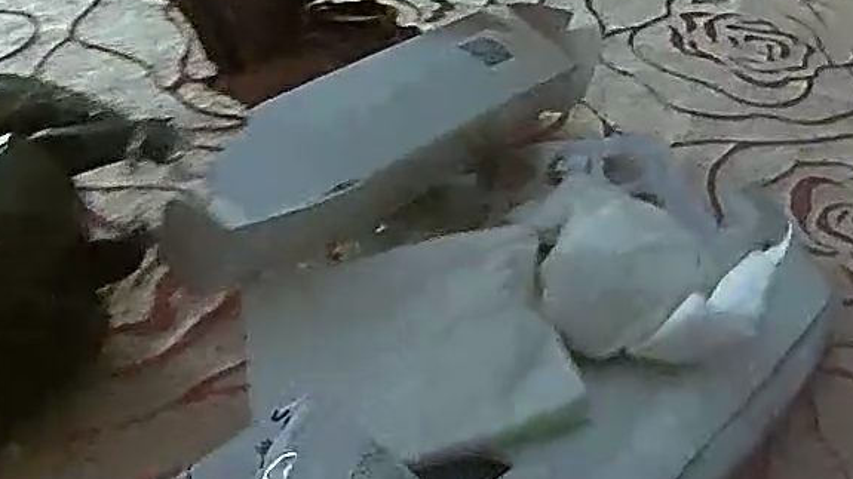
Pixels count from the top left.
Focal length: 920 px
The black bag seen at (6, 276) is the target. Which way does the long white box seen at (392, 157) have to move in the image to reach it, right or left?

left

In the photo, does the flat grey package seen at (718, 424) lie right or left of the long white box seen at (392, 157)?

right

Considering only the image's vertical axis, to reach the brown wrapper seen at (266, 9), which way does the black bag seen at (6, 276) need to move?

up

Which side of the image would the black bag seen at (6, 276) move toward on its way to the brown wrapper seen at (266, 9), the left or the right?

right

